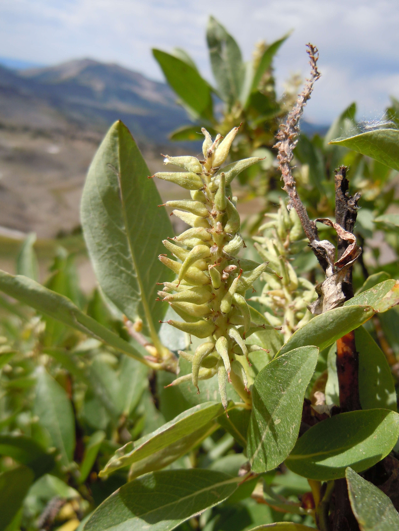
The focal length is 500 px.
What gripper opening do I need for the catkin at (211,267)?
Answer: 1.4 cm
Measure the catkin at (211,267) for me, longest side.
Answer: 4.0 cm
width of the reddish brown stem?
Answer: 0.3 cm
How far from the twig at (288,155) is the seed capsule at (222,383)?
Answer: 3.7 cm
